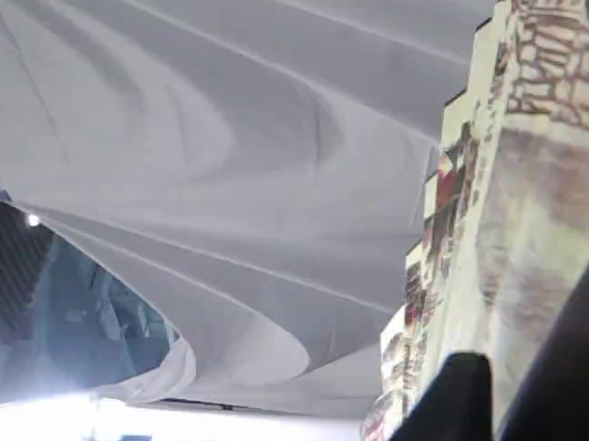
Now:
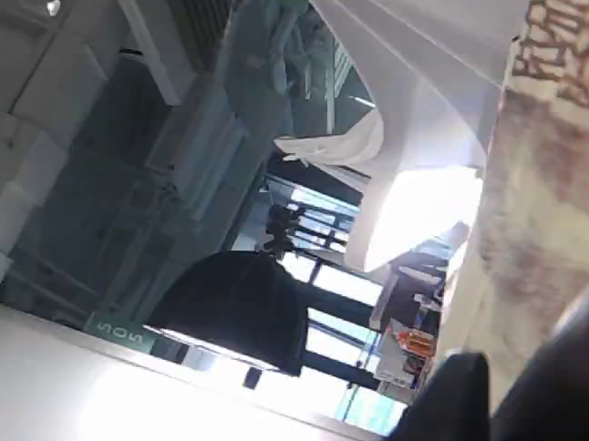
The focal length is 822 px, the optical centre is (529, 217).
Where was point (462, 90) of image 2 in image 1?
[262, 291]
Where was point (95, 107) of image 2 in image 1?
out of view
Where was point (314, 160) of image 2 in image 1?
[136, 402]
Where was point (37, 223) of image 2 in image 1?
out of view
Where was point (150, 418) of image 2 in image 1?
out of view
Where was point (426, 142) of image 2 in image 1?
[244, 350]
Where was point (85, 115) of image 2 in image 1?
out of view
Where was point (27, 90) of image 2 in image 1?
out of view
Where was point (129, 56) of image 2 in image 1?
out of view
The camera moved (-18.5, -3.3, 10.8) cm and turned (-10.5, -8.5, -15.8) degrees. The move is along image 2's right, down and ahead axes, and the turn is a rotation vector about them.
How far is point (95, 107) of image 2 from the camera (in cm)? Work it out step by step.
In image 1: out of view, so can't triangulate
Depth ≈ 454.6 cm
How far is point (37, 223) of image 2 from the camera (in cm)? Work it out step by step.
In image 1: out of view, so can't triangulate
Depth ≈ 440.9 cm
